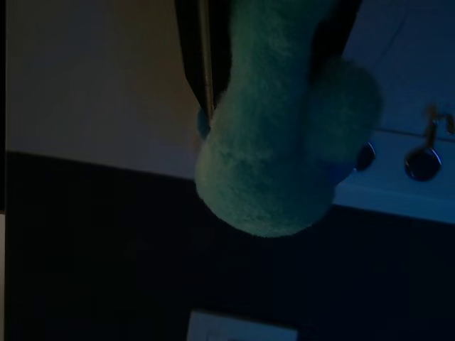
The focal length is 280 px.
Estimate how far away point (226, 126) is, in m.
0.064
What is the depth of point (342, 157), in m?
0.069
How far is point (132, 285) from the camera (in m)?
0.269
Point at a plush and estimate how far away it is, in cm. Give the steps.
Location: (285, 142)
Endpoints: (220, 101), (371, 135)
Apparent size = sqrt((371 - 220)^2 + (135 - 101)^2) = 155 px
Actual size: about 3.7 cm
Depth = focal length * actual size / apparent size = 280 * 3.7 / 155 = 6.7 cm
